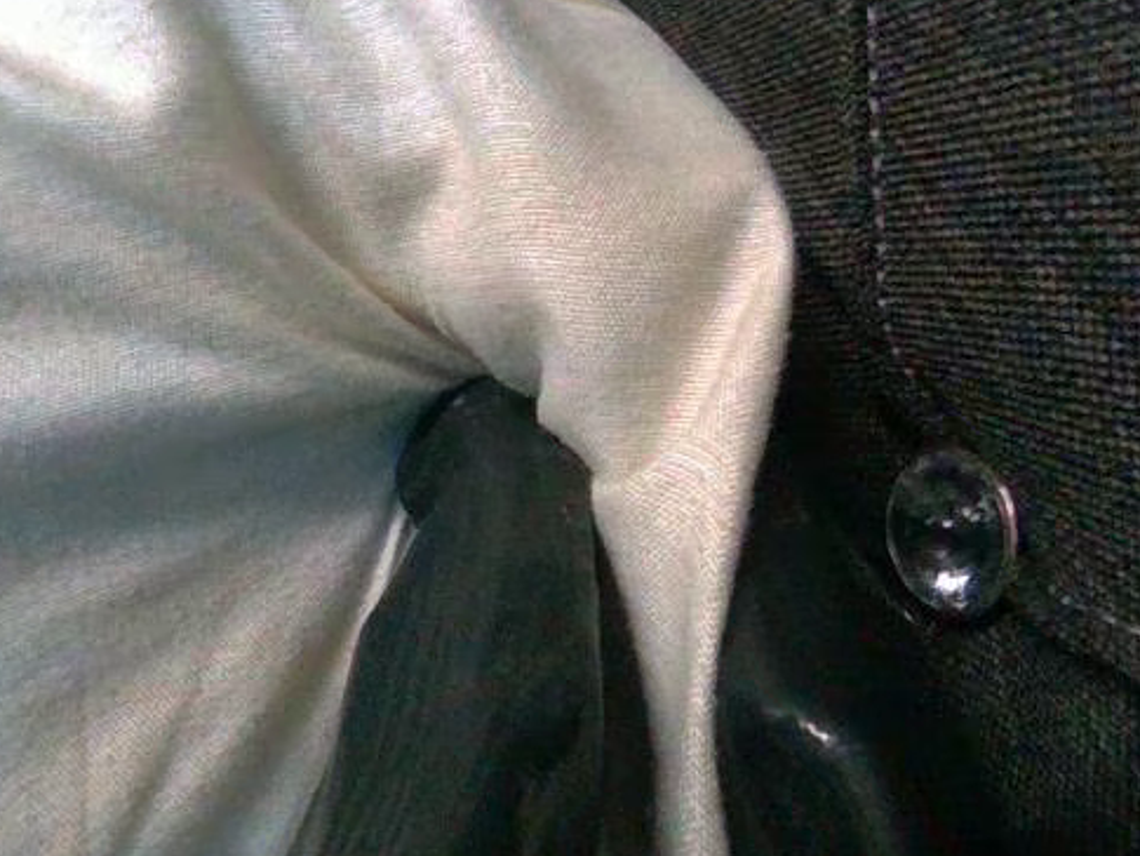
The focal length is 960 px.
Q: Looking at this picture, how long is the shiny button, in inches? Return JSON.
A: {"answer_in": 0.5}
Q: How much distance lies between the shiny button and the dark padded headboard, point to point, in inches? Return JSON.
A: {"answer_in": 1.3}
Q: At what distance from the camera does the dark padded headboard appear, in inches? Return JSON.
A: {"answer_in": 2.4}
